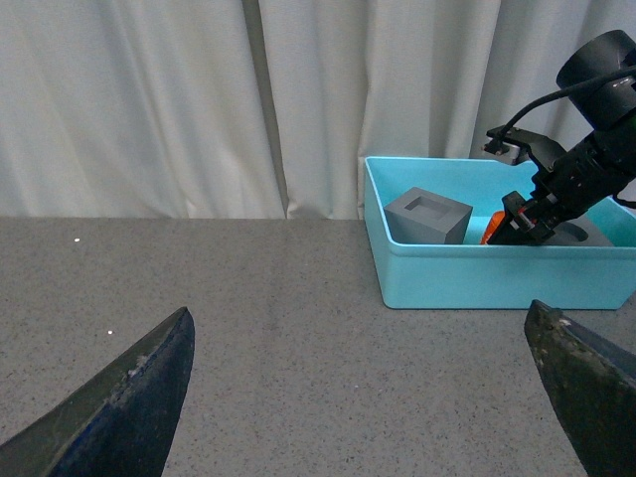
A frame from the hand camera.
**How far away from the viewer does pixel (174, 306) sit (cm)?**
47.9 cm

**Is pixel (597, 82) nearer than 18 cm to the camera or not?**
no

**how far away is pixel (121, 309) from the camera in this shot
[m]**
0.472 m

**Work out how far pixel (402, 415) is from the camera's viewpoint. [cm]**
36.5 cm

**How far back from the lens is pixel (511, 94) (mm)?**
572 mm

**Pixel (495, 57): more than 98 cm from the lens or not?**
no

